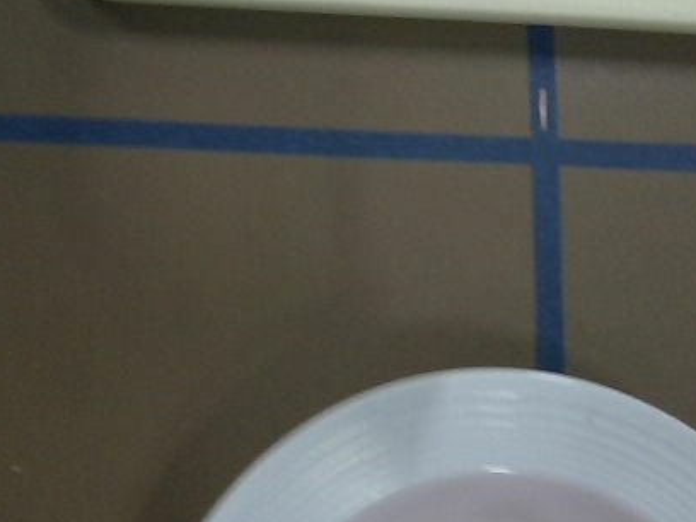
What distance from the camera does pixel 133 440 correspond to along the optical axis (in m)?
0.268

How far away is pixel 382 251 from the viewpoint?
281 millimetres

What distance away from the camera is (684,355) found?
27.5 centimetres

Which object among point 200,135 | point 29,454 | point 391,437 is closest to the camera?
point 391,437

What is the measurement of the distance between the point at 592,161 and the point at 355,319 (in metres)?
0.104

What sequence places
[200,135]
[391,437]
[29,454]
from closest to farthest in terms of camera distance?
[391,437] < [29,454] < [200,135]

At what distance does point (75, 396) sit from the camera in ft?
0.888

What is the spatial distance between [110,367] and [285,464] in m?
0.079

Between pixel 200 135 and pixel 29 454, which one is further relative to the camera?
pixel 200 135

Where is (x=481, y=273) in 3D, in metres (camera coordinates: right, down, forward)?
(0.047, 0.005, 0.279)

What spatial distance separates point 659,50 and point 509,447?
0.163m

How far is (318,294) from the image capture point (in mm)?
278

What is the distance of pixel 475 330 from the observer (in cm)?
27.6

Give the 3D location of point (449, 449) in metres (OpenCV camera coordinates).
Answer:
(0.030, 0.056, 0.236)

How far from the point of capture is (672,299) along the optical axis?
0.913ft

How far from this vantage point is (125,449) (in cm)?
26.7

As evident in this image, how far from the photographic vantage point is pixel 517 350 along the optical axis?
0.900 ft

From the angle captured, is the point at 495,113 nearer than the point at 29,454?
No

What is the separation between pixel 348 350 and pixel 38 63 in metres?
0.155

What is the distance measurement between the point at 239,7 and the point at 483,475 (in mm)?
183

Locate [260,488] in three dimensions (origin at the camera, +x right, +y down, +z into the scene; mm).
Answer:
(-25, 66, 231)

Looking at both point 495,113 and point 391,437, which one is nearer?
point 391,437

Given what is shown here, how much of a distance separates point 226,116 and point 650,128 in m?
0.156
